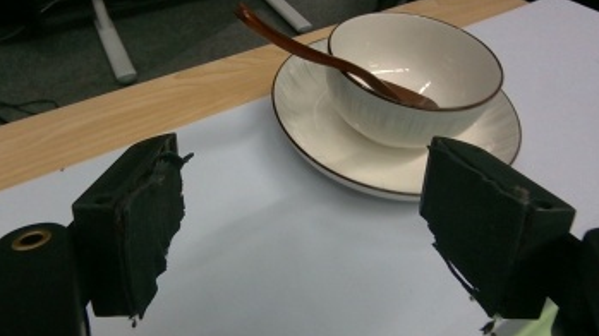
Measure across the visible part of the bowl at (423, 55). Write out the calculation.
Actual size: about 11.0 cm
Edges: (326, 79), (502, 79)
Size in the image = 502 - 326 = 176 px
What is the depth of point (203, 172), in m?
0.270
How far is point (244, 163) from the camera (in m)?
0.275
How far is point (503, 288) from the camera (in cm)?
7.2
